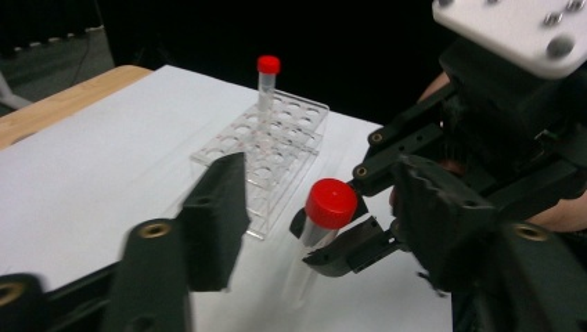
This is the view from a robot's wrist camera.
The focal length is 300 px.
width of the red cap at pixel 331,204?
Looks like 2.1 cm.

